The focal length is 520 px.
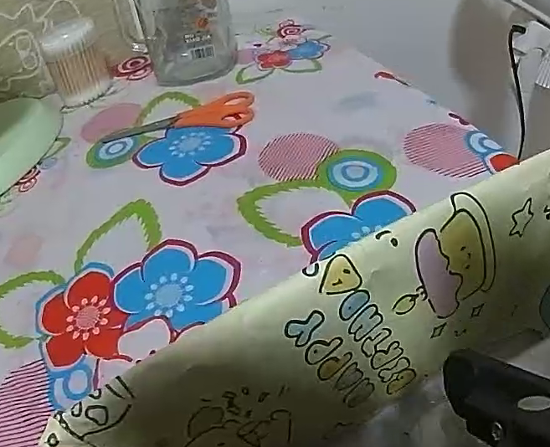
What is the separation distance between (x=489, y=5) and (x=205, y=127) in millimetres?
560

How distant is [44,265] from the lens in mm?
309

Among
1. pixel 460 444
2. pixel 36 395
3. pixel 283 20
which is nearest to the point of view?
pixel 460 444

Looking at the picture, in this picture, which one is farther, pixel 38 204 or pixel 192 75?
pixel 192 75

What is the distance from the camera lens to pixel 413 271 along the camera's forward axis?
14.6cm

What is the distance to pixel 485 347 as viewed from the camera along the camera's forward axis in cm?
19.3

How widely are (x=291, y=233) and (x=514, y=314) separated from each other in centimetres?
13.5

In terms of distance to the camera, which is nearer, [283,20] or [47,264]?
[47,264]

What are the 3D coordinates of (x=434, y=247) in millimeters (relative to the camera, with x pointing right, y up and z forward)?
(46, -6, 145)

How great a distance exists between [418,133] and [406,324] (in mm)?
219

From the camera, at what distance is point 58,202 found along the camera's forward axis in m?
0.358

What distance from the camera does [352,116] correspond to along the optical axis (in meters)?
0.371

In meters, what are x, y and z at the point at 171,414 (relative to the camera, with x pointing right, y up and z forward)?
(-0.028, -0.049, 0.126)

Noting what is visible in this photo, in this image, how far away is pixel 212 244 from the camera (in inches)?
11.56

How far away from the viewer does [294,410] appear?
0.149m

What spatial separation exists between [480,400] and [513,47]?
607 millimetres

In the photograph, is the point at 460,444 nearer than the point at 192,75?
Yes

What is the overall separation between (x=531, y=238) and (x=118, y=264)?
0.739 ft

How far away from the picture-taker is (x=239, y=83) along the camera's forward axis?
17.32 inches

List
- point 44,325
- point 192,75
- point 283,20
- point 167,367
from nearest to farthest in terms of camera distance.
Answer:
1. point 167,367
2. point 44,325
3. point 192,75
4. point 283,20

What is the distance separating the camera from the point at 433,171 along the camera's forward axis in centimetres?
31.2

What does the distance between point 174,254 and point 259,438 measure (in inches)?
6.36

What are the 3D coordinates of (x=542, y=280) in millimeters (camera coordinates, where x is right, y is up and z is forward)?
(106, -20, 185)
